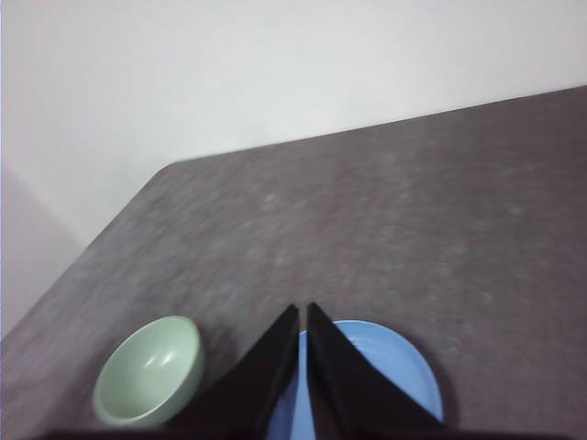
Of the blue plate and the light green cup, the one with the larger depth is the light green cup.
